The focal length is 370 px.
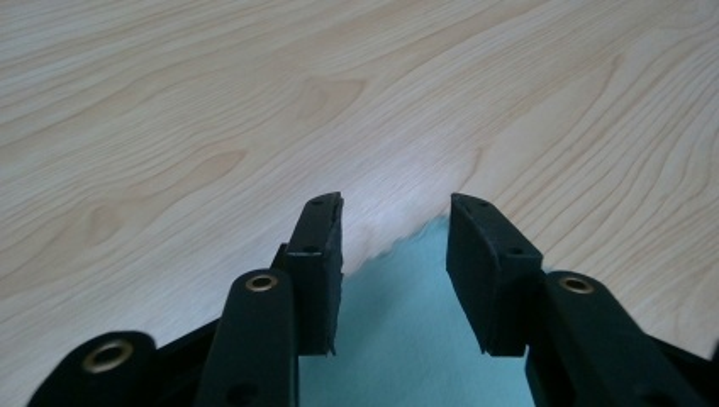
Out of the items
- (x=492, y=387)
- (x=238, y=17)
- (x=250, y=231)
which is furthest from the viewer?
(x=238, y=17)

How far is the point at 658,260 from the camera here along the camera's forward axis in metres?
0.146

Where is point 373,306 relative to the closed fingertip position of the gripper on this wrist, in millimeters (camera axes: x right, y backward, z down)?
(-5, -15, 28)

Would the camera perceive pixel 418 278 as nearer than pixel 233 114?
Yes

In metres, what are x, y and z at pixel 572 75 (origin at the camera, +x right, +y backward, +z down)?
(0.112, -0.193, -0.068)

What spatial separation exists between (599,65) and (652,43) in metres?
0.044

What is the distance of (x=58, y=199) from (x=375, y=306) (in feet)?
0.412

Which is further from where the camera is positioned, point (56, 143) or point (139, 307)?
point (56, 143)

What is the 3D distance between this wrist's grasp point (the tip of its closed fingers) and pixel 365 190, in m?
0.040

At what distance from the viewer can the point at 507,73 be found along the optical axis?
190mm

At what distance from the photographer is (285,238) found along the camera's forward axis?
0.453 ft

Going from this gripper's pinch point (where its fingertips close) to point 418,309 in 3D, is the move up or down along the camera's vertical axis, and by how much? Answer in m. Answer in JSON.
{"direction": "down", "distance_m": 0.030}

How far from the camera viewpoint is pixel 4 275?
12.4 centimetres

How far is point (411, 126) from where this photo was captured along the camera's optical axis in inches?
6.63

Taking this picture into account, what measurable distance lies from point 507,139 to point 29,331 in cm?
19.4

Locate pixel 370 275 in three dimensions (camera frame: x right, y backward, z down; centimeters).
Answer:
(0.4, -13.4, 2.6)

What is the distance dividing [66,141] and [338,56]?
4.93 inches

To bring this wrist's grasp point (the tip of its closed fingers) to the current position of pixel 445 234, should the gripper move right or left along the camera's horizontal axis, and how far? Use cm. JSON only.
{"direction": "right", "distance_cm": 2.4}

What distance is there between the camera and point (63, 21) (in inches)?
7.18

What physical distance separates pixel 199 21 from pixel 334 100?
88mm

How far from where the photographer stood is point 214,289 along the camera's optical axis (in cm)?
12.7

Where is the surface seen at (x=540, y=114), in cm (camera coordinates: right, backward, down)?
(8.8, -17.8, -4.3)

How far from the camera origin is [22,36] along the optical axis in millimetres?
175

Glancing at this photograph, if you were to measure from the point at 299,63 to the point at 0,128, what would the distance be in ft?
0.419

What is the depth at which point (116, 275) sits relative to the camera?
12.7cm

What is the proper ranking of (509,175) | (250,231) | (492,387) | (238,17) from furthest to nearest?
(238,17) → (509,175) → (250,231) → (492,387)

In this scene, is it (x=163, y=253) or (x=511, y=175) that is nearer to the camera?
(x=163, y=253)
